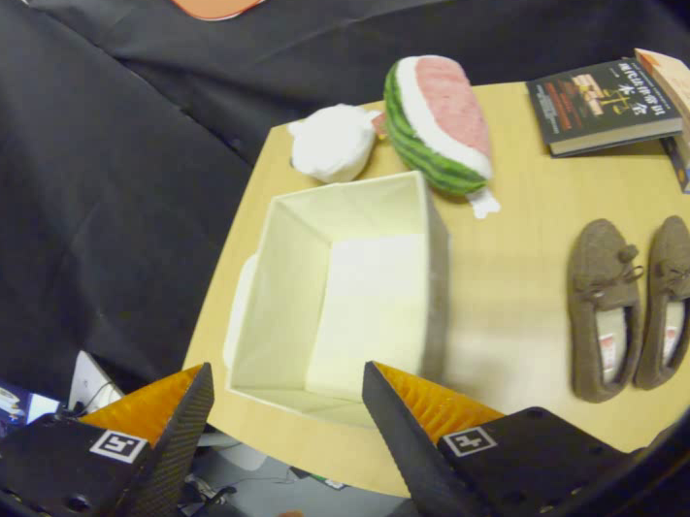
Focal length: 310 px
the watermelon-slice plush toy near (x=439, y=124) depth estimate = 36 cm
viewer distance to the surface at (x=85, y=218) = 70 cm
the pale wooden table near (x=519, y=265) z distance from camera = 36 cm
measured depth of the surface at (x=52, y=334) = 69 cm
